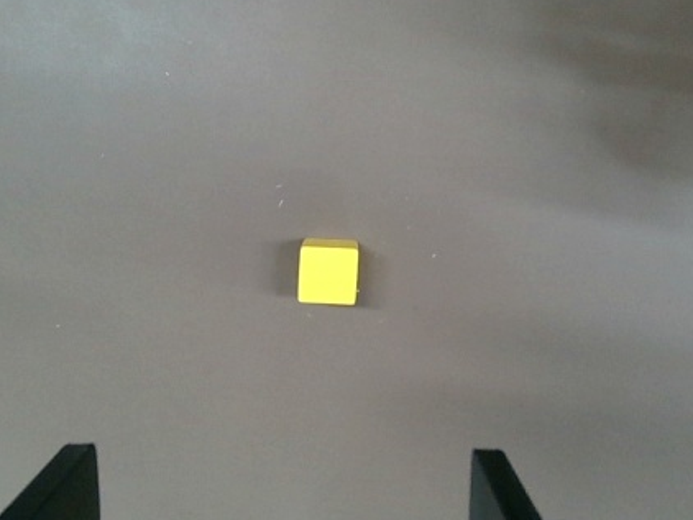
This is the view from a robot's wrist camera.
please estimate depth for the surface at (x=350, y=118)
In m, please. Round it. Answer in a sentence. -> Seen from the camera, the surface at (x=350, y=118) lies at a depth of 0.57 metres.
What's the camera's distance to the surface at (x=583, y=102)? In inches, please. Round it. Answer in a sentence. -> The surface at (x=583, y=102) is at a depth of 22 inches.
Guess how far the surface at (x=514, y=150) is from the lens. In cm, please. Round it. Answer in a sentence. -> From the viewpoint of this photo, the surface at (x=514, y=150) is 57 centimetres away.
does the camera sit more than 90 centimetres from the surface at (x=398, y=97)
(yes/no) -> no
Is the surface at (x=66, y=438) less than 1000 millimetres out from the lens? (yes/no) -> yes
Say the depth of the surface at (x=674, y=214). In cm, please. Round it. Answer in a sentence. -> From the lens, the surface at (x=674, y=214) is about 58 centimetres away.
